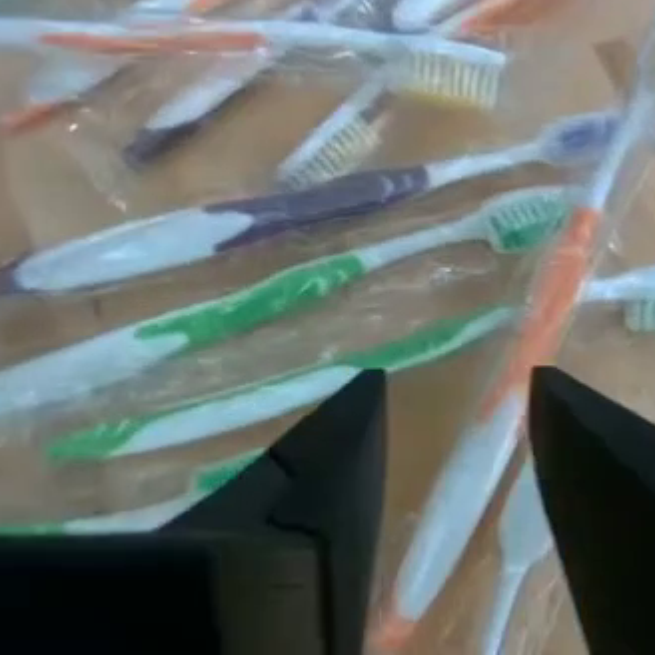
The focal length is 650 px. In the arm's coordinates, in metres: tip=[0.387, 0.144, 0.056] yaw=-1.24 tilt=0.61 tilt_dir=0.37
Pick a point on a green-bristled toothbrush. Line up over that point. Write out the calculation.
Green-bristled toothbrush: pixel (246, 406)
Spot straight below the gripper: (456, 422)
Error right in the picture ≈ -0.054 m
Error up in the picture ≈ 0.004 m
Picture right, in the arm's axes = (cos(yaw), sin(yaw)) = (cos(-1.24), sin(-1.24)) = (0.325, -0.946)
Picture up, in the arm's axes = (-sin(yaw), cos(yaw)) = (0.946, 0.325)
Move = error right · picture right + error up · picture up = -0.054 · (0.325, -0.946) + 0.004 · (0.946, 0.325) = (-0.014, 0.052) m
New position = tip + move = (0.387, 0.144) + (-0.014, 0.052) = (0.373, 0.196) m
Distance to move = √((-0.014)² + 0.052²) = 0.054 m
Lined up before moving (within 0.02 m)? 0.054 ≥ 0.02, so no
